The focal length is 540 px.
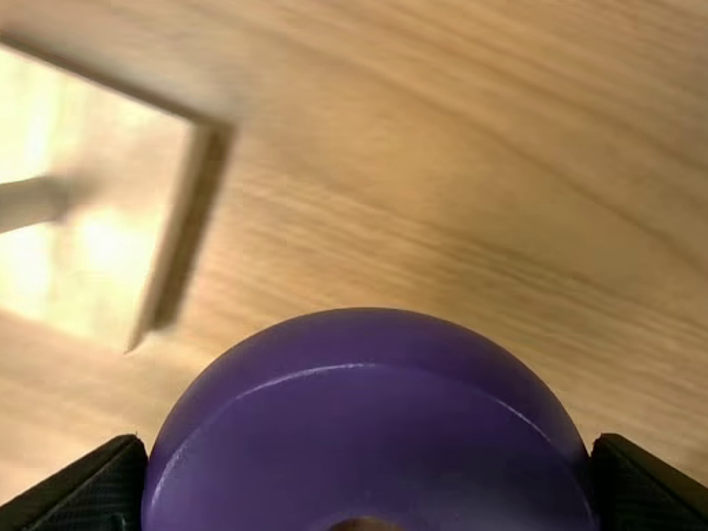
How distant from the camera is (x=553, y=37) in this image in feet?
0.56

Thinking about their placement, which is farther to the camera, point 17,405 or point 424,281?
point 17,405

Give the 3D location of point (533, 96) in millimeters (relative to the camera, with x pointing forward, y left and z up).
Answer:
(176, -60, 56)

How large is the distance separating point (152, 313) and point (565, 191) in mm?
157

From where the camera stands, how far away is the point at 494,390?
0.247 ft

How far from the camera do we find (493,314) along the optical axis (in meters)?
0.20

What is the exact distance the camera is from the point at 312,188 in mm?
189

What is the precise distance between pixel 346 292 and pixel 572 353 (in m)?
0.09

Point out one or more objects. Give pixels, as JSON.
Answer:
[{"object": "purple ring", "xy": [368, 463]}]

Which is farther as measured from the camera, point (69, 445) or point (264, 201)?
point (69, 445)

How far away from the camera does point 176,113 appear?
7.29 inches

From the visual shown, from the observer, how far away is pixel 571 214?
0.18 metres

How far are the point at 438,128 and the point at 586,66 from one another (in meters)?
0.05

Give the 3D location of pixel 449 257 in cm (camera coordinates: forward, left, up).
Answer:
(19.1, -3.4, 0.3)

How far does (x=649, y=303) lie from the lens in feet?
0.63

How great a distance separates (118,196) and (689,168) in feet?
0.63

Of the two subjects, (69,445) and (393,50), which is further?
(69,445)

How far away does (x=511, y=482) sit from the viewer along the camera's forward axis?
3.04 inches
